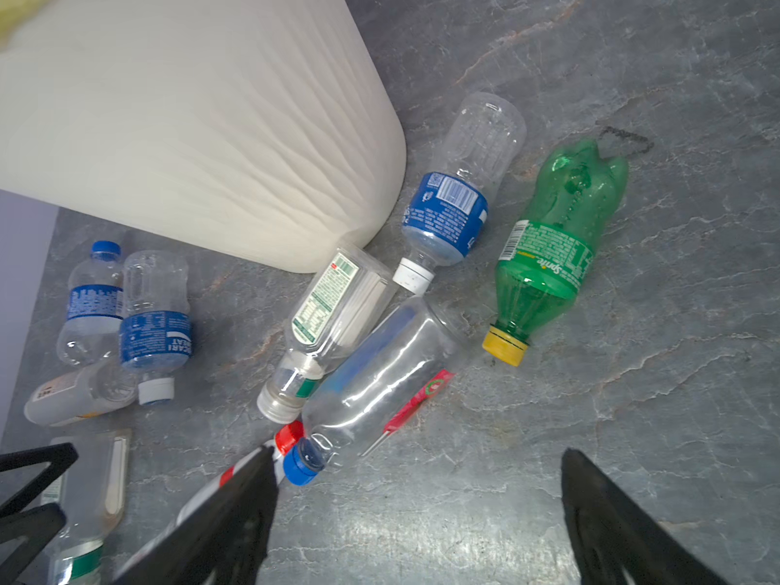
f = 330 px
1. Which way should the wrist camera pan, left or right, to push the green bottle at (x=550, y=248) out of the image soonest? Answer in JSON.
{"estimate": "left"}
2. To guard the green bottle at (x=550, y=248) against a sideways collision with the white cap at (x=410, y=275), on which side of the green bottle at (x=550, y=248) should a bumper go, right or left? Answer in JSON.
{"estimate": "left"}
